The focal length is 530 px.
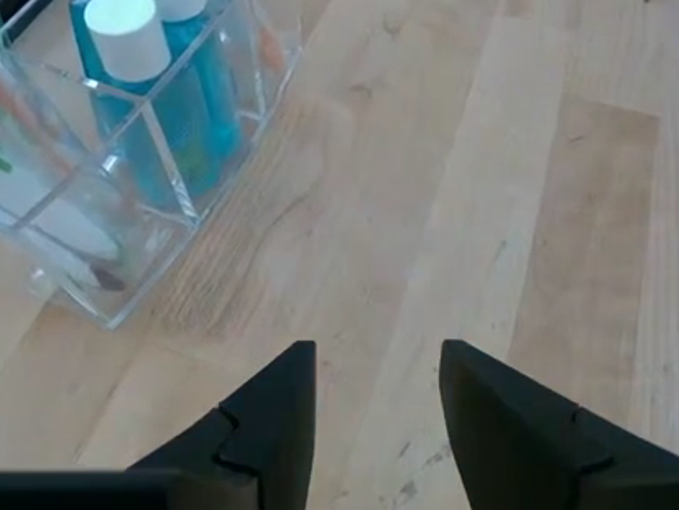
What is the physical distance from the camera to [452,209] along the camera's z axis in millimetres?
244

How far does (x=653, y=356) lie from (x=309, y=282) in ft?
0.461

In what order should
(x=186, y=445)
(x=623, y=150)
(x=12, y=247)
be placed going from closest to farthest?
1. (x=186, y=445)
2. (x=12, y=247)
3. (x=623, y=150)

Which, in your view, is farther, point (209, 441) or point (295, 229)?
point (295, 229)

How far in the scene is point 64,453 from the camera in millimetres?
191

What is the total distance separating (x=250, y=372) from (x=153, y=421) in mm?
40

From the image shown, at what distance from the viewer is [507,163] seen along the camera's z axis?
25.7cm

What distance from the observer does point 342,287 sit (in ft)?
0.738

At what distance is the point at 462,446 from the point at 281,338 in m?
0.129

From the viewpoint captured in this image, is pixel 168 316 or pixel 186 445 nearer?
pixel 186 445

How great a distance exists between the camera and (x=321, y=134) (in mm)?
265

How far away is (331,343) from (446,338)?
46 mm

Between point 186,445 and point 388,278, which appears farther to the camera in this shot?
point 388,278

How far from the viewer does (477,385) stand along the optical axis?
85 millimetres

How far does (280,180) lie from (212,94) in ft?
0.173

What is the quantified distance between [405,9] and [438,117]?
0.084 metres

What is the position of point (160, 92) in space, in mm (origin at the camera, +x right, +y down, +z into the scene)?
(-60, -54, 178)

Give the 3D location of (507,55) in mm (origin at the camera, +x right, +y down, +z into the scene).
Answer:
(91, -108, 292)

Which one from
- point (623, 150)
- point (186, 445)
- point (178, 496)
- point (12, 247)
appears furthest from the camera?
point (623, 150)

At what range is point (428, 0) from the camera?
31.3 centimetres

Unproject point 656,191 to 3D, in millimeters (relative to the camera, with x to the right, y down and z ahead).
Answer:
(147, -29, 250)

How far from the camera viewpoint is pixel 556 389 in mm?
205

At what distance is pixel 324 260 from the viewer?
0.758 ft
